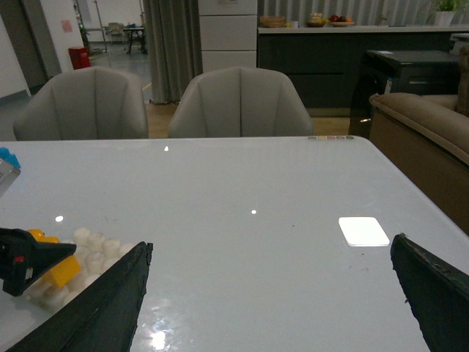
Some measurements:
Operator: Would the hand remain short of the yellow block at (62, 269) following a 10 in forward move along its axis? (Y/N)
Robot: N
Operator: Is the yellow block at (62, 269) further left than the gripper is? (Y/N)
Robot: Y
